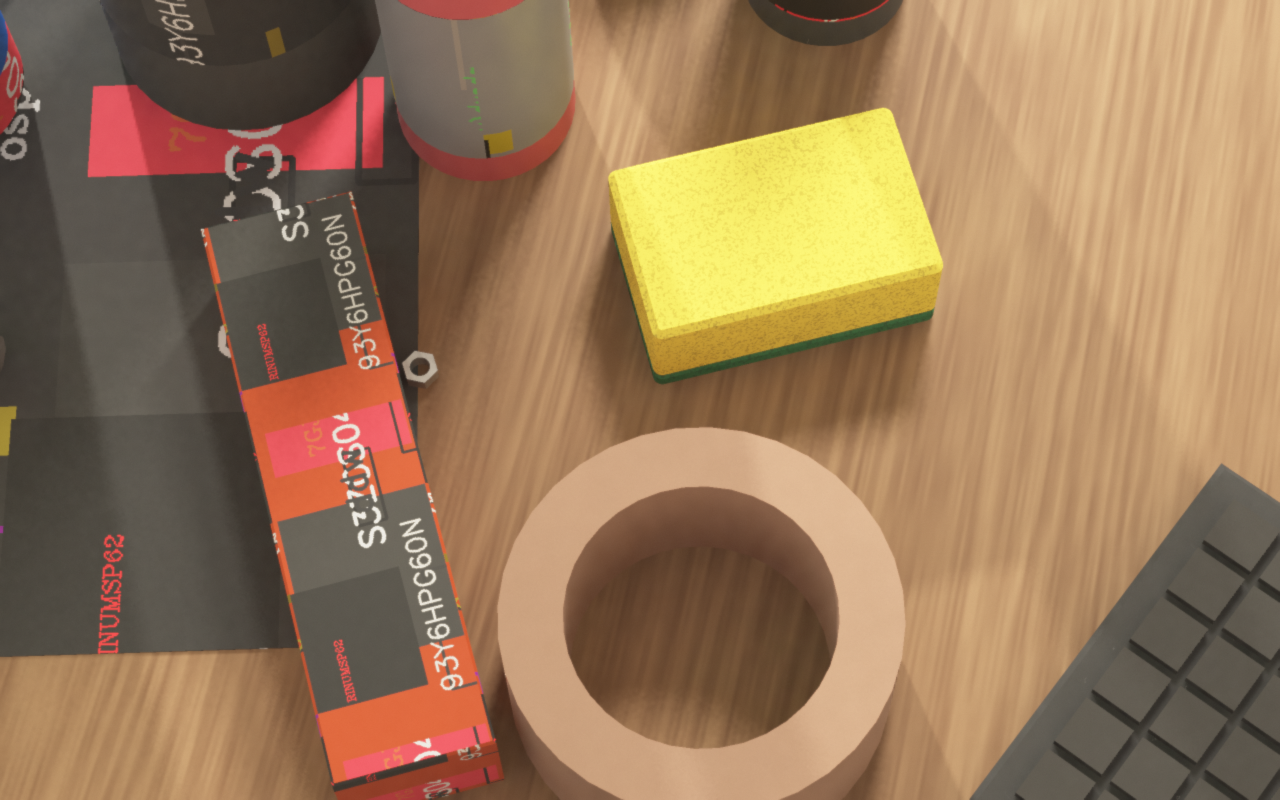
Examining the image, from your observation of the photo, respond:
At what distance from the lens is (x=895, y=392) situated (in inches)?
31.87

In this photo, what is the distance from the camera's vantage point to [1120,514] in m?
0.792

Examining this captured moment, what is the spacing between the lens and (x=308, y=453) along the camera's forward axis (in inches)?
29.99

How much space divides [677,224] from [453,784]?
0.584 feet

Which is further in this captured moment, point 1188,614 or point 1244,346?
point 1244,346

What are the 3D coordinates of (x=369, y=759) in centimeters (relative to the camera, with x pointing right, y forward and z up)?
(-7.4, 72.5, -9.8)

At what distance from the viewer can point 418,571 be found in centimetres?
74.7

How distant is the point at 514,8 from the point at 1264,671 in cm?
28.4

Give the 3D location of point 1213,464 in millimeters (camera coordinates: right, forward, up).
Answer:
(172, 798, -19)

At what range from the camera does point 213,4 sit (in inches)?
30.73

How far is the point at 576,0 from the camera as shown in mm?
867

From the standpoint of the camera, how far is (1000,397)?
80.8 centimetres

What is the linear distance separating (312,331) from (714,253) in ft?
0.395

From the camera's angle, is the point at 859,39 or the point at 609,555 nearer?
the point at 609,555

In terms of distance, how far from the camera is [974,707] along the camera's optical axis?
0.769 metres

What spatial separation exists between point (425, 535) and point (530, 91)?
0.142 metres

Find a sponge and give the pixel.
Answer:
[774, 245]
